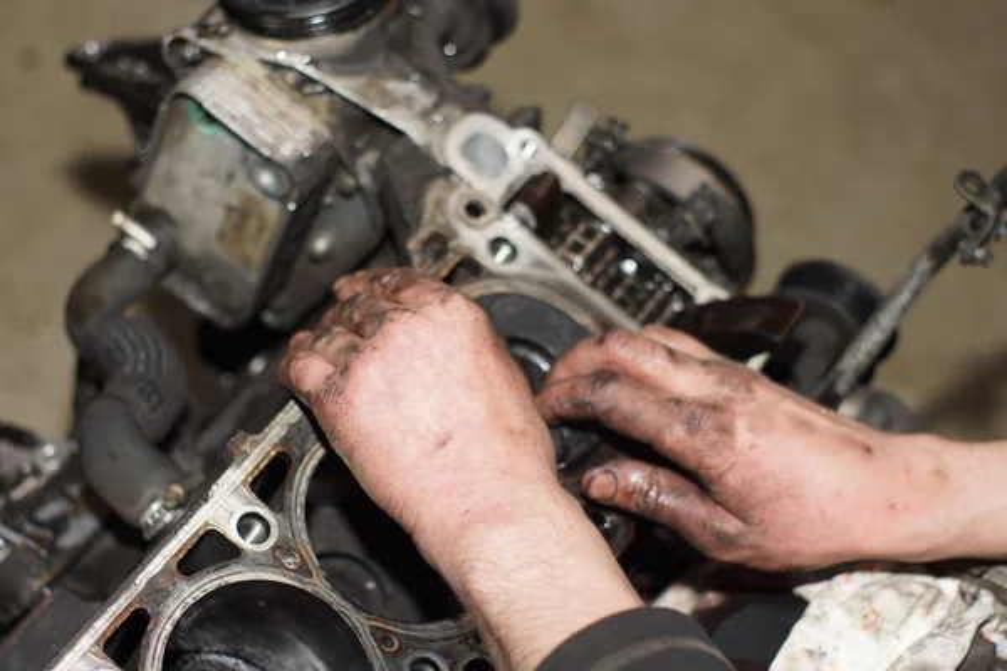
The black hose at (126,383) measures 0.036 m across.
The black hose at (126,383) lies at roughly 0.768 m from the camera.
